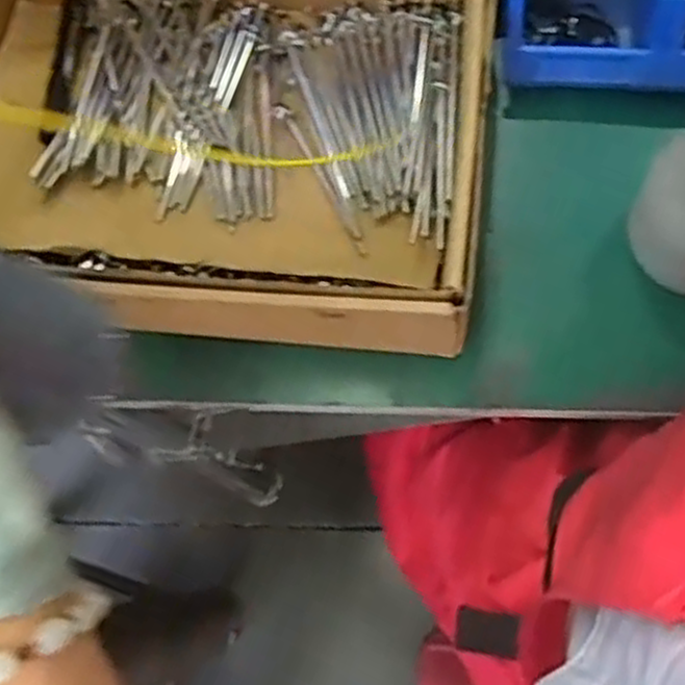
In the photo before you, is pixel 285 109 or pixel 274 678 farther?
pixel 274 678

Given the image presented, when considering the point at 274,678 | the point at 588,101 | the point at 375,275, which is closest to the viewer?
the point at 375,275

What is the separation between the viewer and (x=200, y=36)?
0.55 meters

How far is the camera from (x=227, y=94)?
0.52 meters

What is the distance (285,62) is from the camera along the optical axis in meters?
0.54

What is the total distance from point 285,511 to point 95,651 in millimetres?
934

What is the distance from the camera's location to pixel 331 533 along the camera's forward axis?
4.029 feet

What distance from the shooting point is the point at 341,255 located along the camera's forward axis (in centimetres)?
48.7

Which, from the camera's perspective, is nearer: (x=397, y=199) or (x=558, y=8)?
(x=397, y=199)

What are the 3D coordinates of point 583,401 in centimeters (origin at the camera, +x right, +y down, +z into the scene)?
(14.7, 3.5, 49.3)

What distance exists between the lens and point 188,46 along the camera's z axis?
54.7cm

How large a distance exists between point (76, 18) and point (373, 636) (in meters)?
0.91

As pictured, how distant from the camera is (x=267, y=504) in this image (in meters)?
1.22

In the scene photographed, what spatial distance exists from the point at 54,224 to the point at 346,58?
0.22 m

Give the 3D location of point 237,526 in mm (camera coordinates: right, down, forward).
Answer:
(-148, 259, 1219)

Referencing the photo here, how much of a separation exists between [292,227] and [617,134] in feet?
0.79

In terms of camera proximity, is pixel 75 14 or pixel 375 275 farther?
pixel 75 14

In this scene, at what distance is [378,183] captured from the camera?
1.616ft

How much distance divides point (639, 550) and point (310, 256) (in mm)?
280

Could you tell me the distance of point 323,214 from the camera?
1.617 ft

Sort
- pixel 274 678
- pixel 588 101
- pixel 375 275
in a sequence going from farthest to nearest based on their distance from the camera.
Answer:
pixel 274 678 → pixel 588 101 → pixel 375 275

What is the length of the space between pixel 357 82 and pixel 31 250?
0.24m

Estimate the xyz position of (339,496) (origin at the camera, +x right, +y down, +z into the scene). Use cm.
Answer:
(-0.2, 22.0, 122.7)
